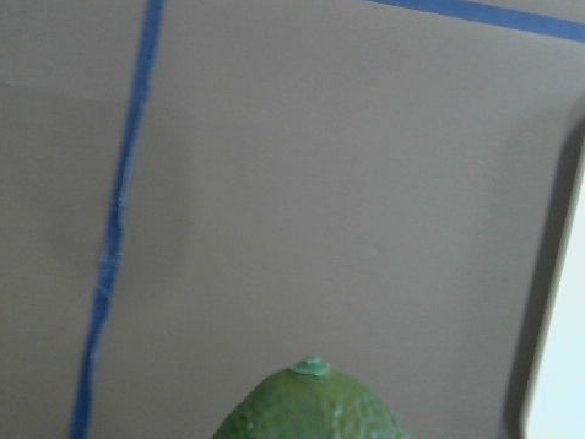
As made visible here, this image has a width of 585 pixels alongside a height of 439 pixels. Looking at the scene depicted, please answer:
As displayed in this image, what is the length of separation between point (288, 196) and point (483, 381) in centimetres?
15.1

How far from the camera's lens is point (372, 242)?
316 mm

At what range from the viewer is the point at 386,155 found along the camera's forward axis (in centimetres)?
31.5

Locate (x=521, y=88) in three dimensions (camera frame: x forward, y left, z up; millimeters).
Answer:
(319, -126, 72)

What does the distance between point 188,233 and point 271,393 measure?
174 millimetres

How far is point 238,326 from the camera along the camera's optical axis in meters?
0.312

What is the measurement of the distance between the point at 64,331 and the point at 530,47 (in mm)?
298

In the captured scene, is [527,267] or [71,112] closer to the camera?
[71,112]

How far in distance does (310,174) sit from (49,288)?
15.4 centimetres

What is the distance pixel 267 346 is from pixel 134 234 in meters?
0.095

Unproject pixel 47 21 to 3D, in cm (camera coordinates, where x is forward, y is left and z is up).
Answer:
(29.9, 13.0, 10.5)

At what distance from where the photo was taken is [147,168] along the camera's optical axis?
1.001ft

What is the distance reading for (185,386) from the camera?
0.311 metres

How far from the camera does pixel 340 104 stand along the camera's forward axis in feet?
1.024

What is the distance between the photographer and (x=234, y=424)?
5.65 inches

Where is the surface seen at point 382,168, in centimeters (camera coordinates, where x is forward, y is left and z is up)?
(31.5, -4.9, 2.8)

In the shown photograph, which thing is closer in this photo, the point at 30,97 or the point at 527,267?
the point at 30,97

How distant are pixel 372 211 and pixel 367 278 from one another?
37 millimetres

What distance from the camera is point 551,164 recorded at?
1.054 feet

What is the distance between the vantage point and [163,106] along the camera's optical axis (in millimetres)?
305
